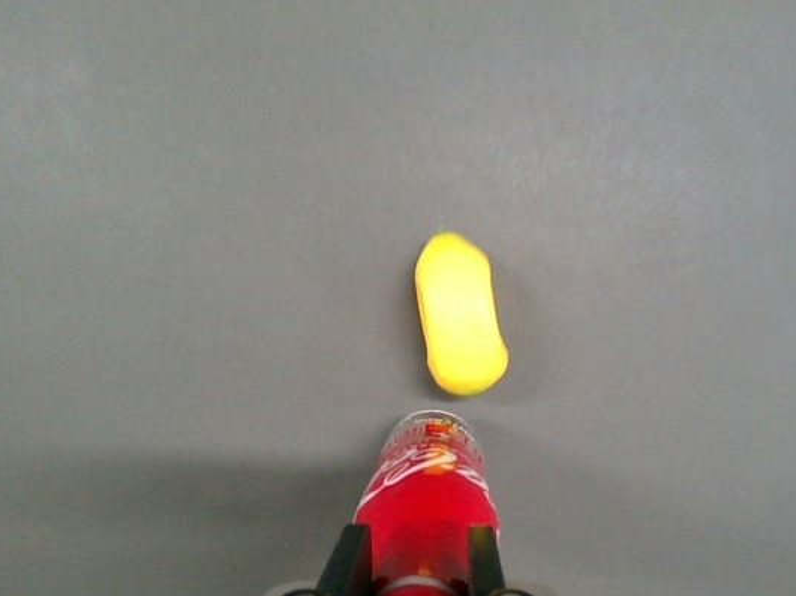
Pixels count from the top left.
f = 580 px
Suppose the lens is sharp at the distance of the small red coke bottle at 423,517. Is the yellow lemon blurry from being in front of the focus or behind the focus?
Behind the focus.
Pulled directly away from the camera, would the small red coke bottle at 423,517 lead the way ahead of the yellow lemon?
No.
